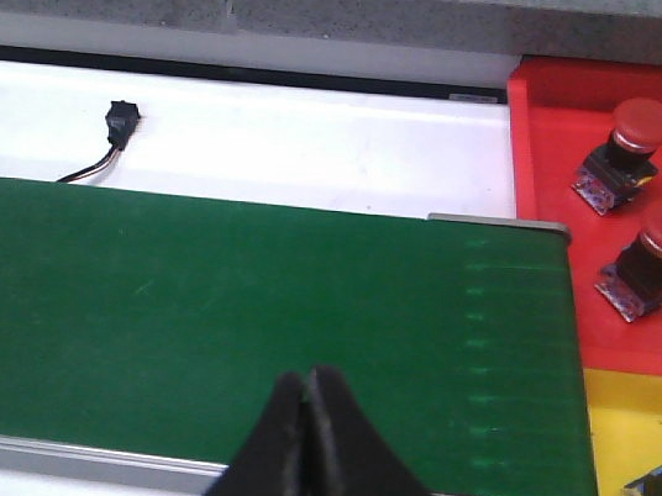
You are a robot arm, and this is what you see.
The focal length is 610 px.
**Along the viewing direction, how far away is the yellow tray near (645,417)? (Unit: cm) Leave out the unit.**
34.5

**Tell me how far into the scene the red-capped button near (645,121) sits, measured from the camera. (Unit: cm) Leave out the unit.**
36.6

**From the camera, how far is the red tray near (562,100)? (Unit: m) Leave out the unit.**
0.469

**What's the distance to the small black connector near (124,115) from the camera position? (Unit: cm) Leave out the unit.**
47.1

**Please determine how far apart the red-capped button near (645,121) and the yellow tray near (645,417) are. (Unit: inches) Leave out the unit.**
6.8

